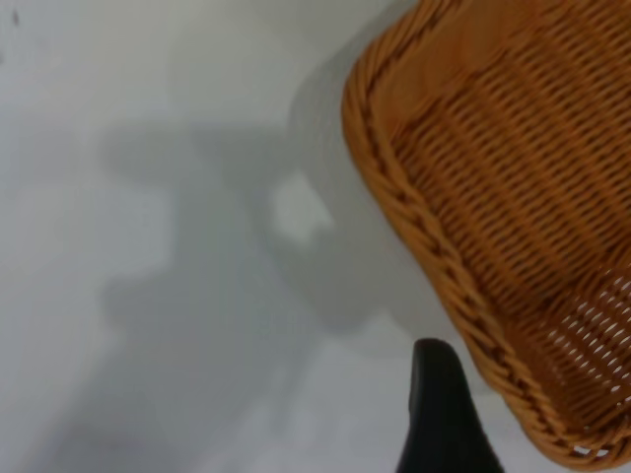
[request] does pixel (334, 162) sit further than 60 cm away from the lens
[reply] no
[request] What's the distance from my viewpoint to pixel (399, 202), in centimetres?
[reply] 22.0 cm
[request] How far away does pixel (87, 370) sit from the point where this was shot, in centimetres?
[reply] 29.5 cm
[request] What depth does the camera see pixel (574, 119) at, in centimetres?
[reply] 31.6 cm
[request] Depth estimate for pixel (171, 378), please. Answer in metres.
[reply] 0.302 m
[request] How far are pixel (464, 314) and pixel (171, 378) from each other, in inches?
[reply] 6.1 in
